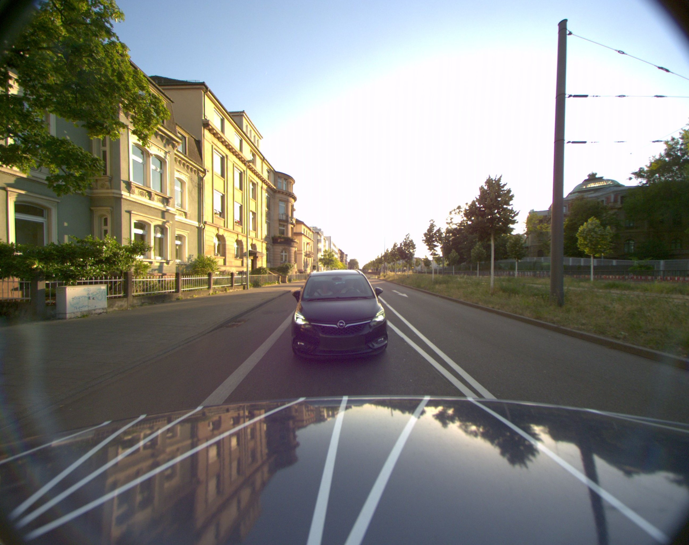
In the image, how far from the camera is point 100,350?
5209 mm

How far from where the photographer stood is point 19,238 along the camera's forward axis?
9.84 m

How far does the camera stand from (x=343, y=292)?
6.62 meters

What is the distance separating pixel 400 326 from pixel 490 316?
3.41 meters

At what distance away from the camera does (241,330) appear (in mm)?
7329

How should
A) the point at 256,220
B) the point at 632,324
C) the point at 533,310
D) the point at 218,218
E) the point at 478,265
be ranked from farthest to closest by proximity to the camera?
the point at 478,265
the point at 256,220
the point at 218,218
the point at 533,310
the point at 632,324

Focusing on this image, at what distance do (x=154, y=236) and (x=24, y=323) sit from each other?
8.01m

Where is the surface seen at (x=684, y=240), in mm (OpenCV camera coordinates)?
(74491, -7503, 53296)

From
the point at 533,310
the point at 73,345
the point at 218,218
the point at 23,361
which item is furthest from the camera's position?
the point at 218,218

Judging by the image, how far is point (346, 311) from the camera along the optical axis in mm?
4374

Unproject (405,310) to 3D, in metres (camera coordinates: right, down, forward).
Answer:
(2.45, 1.45, 10.01)

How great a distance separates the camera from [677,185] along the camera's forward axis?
40.6 m

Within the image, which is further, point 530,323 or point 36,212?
point 36,212

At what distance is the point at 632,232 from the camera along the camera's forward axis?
55.3 metres

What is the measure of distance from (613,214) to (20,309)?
74617 mm

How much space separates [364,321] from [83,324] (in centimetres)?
873

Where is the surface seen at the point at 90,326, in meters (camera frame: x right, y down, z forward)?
(-7.34, 1.48, 6.96)

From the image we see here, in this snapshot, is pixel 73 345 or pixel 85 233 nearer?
pixel 73 345

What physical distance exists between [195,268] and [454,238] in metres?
74.6

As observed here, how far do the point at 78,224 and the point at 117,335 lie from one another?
28.0 ft

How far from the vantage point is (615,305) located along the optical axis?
26.6ft

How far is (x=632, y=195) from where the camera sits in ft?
169

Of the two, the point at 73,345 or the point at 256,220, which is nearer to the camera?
the point at 73,345
